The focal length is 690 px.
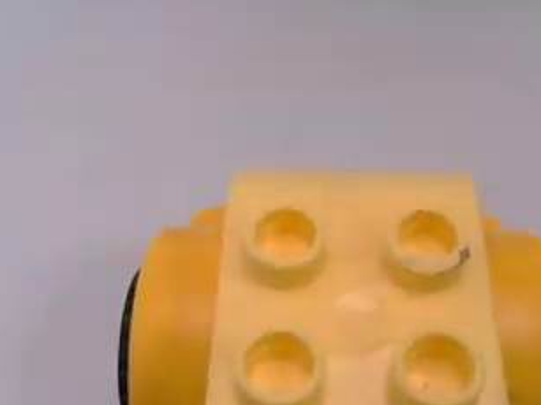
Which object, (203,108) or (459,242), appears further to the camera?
(203,108)

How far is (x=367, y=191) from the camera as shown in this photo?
8.8cm

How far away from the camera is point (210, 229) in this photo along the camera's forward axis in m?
0.098

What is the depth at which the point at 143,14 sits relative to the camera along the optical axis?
6.97 inches

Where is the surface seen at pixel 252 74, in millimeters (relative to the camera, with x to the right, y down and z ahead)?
(-4, -29, 161)

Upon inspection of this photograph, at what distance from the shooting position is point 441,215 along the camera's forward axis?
84 mm

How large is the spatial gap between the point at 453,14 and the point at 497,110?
0.113ft

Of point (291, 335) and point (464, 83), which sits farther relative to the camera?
point (464, 83)

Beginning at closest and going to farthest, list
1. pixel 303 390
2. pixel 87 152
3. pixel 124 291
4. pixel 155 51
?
pixel 303 390, pixel 124 291, pixel 87 152, pixel 155 51

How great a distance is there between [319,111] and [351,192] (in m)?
0.068

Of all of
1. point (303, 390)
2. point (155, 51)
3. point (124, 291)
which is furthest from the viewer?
point (155, 51)

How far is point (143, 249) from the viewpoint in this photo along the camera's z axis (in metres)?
0.131

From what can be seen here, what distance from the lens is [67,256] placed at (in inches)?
5.15

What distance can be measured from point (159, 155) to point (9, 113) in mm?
36

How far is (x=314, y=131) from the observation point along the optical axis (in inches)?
5.88

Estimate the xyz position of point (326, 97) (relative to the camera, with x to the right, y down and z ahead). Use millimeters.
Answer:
(13, -23, 156)

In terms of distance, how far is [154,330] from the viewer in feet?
0.282

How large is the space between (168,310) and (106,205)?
5.7 centimetres

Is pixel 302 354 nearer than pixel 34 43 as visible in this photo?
Yes

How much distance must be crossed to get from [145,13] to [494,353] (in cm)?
13.3

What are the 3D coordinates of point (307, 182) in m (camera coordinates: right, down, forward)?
(0.005, -0.002, 0.089)

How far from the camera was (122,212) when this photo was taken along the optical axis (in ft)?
0.451

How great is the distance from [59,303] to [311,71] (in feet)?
0.252
